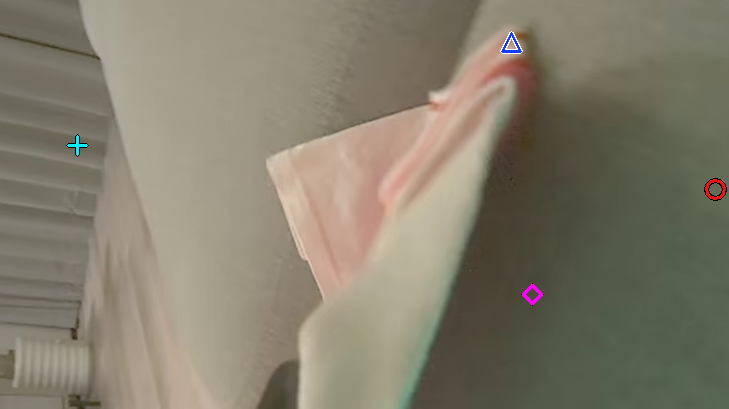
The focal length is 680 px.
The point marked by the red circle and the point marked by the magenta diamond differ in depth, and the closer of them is the point marked by the red circle.
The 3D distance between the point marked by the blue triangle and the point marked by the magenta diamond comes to 74 millimetres.
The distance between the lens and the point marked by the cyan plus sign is 3522 millimetres.
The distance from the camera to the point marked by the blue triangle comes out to 203 millimetres.
